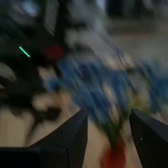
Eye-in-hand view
[request] Give me the side offset to the red vase at pixel (112, 157), measured from the fingertips. Measure in millimetres. Return JSON. Positive means right.
[reply] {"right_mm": 32}
[request] If the hand keeps moving straight where it points, how far until the fingertips are level with the red vase at pixel (112, 157) (millimetres)? Return JSON.
[reply] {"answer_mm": 231}
[request] How far should the fingers shift up or down, in the wrist frame, to be in line with the red vase at pixel (112, 157) (millimetres)? Return JSON. Count up as positive.
[reply] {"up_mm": -265}
